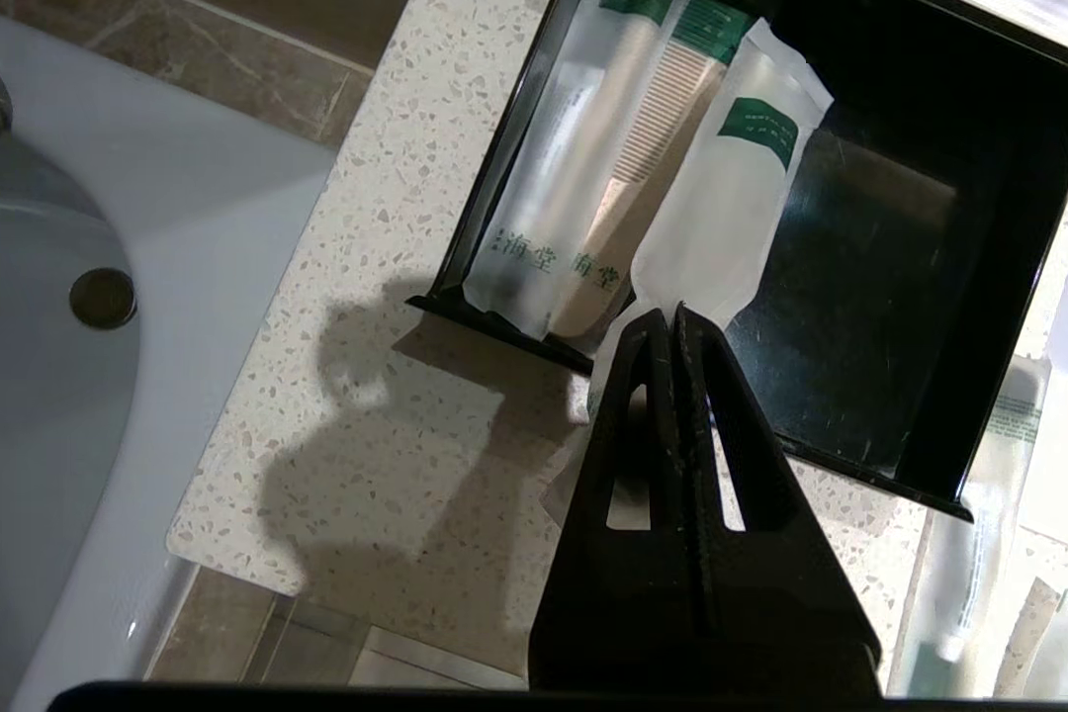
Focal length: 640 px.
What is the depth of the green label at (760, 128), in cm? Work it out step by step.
True size: about 2.2 cm
Edges: (729, 112), (794, 145)
Apparent size = sqrt((794 - 729)^2 + (145 - 112)^2) = 73 px
Depth = focal length * true size / apparent size = 640 * 2.2 / 73 = 19.3 cm
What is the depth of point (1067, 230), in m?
0.293
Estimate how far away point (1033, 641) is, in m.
0.272
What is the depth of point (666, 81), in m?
0.257
